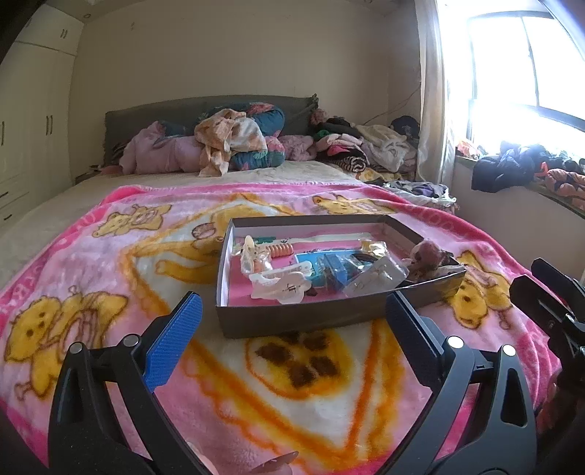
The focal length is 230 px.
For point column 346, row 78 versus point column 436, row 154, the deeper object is point column 346, row 78.
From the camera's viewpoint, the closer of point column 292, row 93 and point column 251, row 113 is point column 251, row 113.
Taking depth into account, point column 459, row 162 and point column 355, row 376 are 199 cm apart.
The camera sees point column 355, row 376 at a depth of 16 cm.
